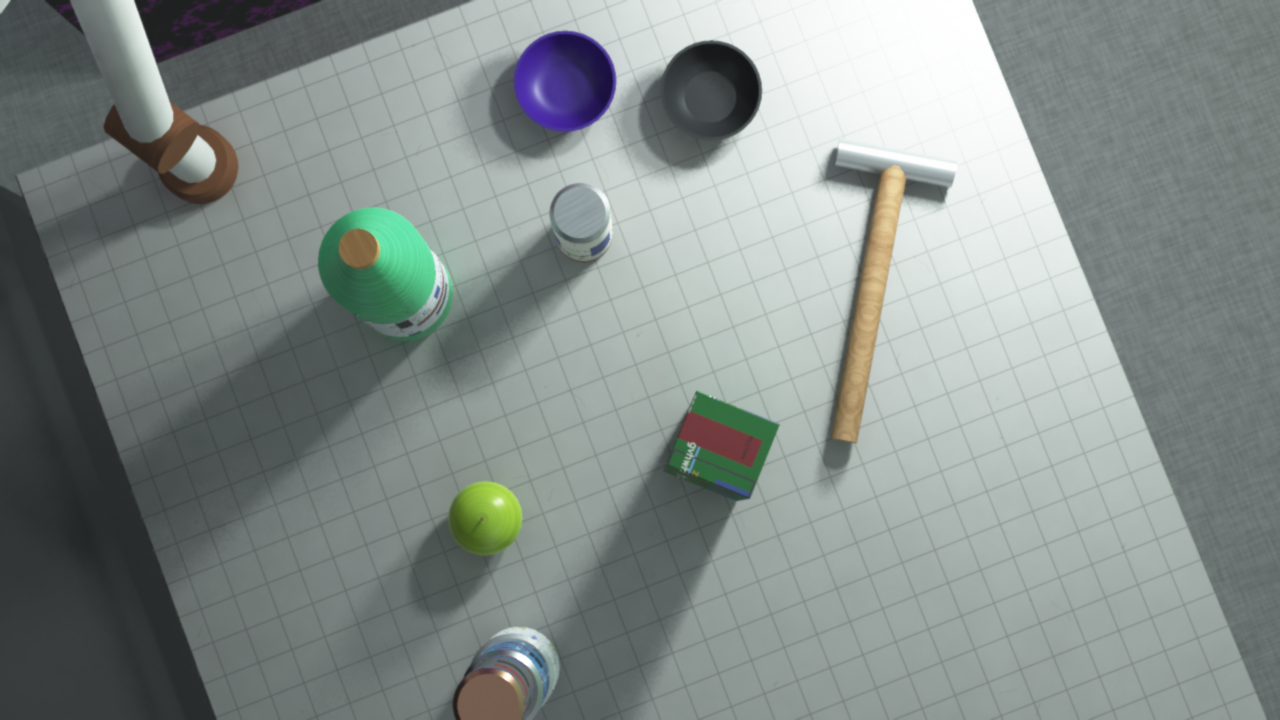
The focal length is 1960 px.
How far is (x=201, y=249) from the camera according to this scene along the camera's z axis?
6.004 ft

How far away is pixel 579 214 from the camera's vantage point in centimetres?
169.8

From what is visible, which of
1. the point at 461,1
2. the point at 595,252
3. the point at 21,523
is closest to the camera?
the point at 21,523

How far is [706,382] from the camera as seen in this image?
1.82 m

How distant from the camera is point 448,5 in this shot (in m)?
2.74

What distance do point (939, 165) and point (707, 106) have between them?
0.22m

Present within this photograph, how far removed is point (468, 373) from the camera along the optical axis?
5.974 ft

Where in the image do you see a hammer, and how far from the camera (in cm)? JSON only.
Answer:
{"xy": [877, 262], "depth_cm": 180.4}

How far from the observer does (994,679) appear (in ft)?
5.90

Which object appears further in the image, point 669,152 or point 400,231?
point 669,152

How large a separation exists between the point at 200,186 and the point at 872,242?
0.62 meters

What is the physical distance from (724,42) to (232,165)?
0.47 meters

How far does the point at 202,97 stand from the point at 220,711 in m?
1.18

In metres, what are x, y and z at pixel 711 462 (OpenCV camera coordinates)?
(0.058, 0.084, 1.600)

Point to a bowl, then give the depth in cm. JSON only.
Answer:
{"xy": [565, 81], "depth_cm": 183.9}

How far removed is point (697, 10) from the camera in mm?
1849

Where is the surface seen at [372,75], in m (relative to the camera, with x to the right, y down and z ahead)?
(-0.251, -0.267, 1.844)

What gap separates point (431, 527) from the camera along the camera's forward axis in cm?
180.9

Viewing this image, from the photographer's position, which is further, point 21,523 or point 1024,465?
point 1024,465
